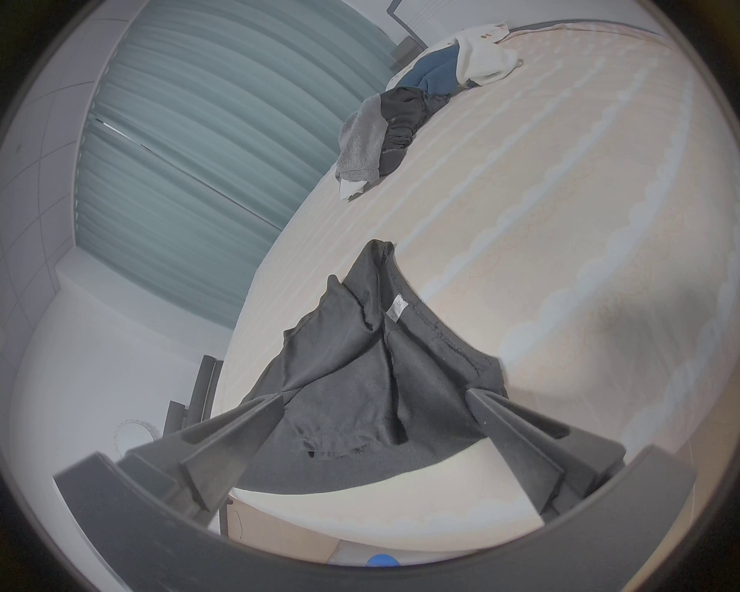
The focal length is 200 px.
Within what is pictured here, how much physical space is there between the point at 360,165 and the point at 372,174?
27 millimetres

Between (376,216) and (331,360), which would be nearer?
(331,360)

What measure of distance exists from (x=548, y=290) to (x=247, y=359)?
663 mm

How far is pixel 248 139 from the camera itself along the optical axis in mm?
1074

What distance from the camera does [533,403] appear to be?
0.07m

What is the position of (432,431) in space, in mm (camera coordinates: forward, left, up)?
(100, -36, -77)

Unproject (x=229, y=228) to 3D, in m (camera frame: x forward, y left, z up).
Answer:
(1.494, 1.240, 0.598)

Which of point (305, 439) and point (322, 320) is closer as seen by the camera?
point (305, 439)

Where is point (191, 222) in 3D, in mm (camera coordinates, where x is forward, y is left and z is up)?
(1354, 1593, 657)

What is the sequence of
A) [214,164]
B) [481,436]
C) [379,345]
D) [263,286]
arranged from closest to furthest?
[481,436] < [379,345] < [263,286] < [214,164]

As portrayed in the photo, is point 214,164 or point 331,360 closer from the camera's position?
point 331,360

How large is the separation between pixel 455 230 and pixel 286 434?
0.28 m

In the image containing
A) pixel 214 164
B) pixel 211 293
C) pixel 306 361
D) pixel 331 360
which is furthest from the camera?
pixel 211 293

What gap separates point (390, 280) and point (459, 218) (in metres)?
0.09

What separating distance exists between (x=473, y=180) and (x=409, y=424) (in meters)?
0.22

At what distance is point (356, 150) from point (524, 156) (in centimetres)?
27.6

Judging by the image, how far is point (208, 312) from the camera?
6.724ft

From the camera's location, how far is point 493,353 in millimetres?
102

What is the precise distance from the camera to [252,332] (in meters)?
0.61

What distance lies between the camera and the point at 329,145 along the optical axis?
123.7 centimetres

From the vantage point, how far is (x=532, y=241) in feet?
0.36

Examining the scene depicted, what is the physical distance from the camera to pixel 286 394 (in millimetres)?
227

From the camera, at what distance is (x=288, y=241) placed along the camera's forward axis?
0.84 meters
